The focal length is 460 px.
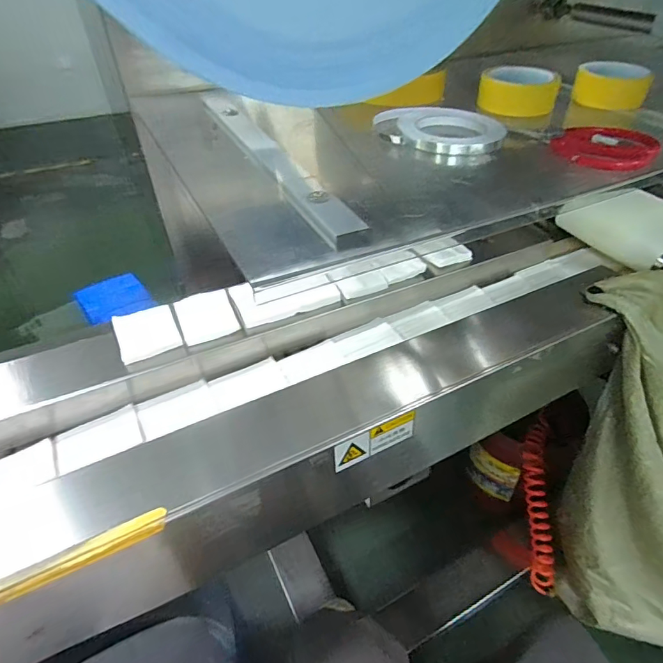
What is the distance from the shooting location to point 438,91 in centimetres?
59.9

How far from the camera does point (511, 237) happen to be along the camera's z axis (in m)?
0.901

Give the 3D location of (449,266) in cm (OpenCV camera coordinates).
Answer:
(19.2, -10.5, 72.6)

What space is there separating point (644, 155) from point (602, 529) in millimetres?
757

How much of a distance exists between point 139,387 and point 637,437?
75.2 centimetres

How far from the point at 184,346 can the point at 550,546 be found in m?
0.966

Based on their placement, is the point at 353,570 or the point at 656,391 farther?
the point at 353,570

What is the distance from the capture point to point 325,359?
0.650m

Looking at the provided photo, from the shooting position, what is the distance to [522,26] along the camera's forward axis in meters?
0.822

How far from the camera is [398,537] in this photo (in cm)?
128.3

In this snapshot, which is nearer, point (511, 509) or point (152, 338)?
point (152, 338)

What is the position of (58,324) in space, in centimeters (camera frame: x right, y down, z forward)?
(-122.2, -3.2, 212.1)

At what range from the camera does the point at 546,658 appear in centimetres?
67.4

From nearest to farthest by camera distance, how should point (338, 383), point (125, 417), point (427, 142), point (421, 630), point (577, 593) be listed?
1. point (427, 142)
2. point (125, 417)
3. point (338, 383)
4. point (577, 593)
5. point (421, 630)

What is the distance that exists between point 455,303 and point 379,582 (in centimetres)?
90.6

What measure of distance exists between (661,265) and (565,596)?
0.839 m

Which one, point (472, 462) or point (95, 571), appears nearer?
point (95, 571)

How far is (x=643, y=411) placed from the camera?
2.229 ft

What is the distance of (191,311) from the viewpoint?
24.93 inches

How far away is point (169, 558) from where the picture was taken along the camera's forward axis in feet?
2.174

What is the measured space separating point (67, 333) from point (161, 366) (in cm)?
178.2

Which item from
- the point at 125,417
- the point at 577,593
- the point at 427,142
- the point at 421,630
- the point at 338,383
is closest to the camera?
the point at 427,142

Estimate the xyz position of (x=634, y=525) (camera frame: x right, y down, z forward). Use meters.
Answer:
(0.587, 0.375, 0.844)
